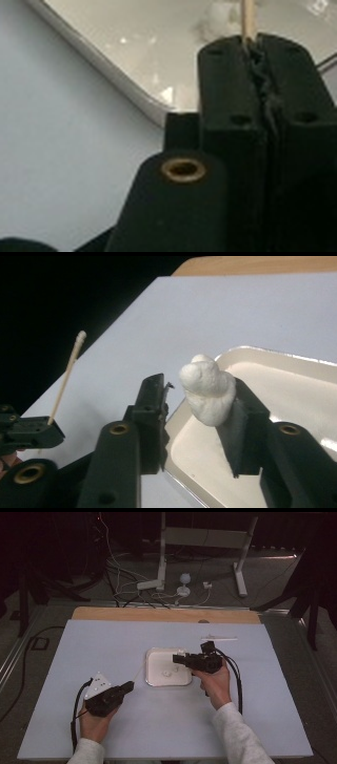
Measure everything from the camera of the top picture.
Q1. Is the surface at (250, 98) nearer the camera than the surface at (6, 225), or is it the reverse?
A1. the surface at (250, 98)

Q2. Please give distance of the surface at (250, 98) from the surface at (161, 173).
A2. ~0.8 in

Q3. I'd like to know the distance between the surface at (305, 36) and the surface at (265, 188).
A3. ~7.9 in

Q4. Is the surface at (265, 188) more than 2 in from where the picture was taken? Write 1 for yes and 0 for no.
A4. 1

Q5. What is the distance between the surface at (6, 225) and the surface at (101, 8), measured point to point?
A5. ~4.7 in

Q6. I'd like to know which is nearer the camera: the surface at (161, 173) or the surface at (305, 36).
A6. the surface at (161, 173)

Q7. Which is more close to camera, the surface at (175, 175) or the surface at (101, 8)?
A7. the surface at (175, 175)

